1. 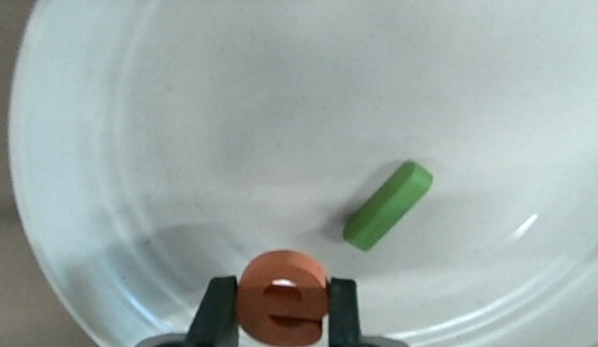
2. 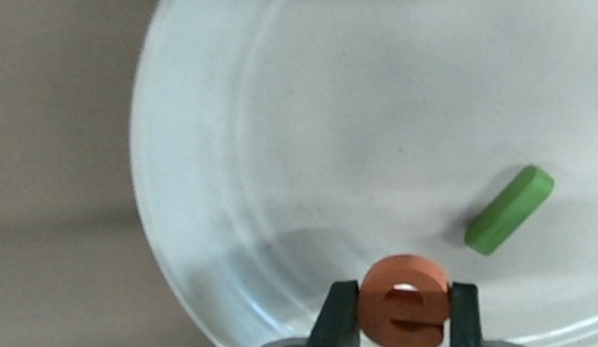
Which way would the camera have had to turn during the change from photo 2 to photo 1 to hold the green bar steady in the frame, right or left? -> left
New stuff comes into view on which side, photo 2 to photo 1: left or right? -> right
